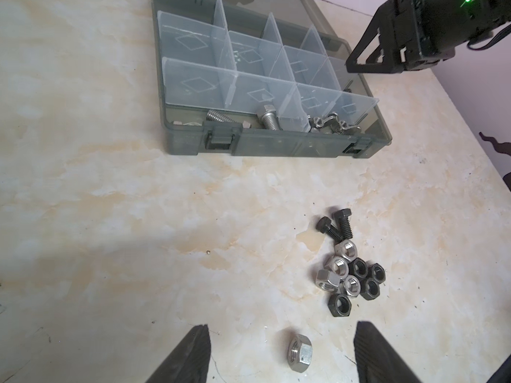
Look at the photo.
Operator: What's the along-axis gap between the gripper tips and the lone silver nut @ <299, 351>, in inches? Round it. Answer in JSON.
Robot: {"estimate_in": 3}
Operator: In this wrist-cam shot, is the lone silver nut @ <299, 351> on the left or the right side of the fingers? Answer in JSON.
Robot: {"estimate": "right"}
